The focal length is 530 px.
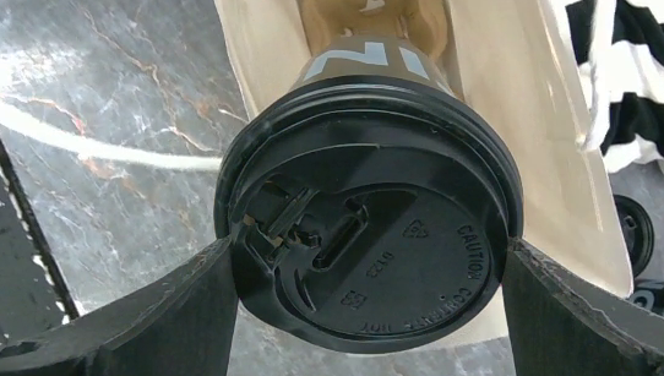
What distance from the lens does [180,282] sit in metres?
0.111

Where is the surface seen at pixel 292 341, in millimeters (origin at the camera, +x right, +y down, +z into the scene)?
(-33, 130, 454)

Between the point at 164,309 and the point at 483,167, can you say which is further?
the point at 483,167

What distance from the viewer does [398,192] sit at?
13.1 centimetres

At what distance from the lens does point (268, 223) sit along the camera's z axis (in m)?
0.137

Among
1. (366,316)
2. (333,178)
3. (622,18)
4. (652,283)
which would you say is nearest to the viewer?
(333,178)

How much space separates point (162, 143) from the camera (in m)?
0.418

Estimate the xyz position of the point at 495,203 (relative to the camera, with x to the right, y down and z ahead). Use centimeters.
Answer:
(4.2, 0.4, 13.3)

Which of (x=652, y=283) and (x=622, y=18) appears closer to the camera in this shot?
(x=622, y=18)

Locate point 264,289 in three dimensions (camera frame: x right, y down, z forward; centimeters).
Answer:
(-1.8, 2.8, 14.6)

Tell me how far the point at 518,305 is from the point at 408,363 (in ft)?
1.277

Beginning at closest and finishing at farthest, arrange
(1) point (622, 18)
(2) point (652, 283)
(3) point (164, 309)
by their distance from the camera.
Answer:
1. (3) point (164, 309)
2. (1) point (622, 18)
3. (2) point (652, 283)

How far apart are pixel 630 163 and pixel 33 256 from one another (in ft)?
1.929

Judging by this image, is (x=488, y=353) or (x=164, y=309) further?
(x=488, y=353)

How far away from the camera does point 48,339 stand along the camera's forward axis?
8.3 cm

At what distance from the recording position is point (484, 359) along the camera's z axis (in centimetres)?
51.9

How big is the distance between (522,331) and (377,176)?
0.167 feet

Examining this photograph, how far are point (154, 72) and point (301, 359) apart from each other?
0.262 meters

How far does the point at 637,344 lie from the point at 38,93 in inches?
16.32

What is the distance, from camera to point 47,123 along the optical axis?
0.393 metres

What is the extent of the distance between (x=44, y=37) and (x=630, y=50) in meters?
0.520

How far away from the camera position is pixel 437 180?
129 mm

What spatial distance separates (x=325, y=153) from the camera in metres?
0.125
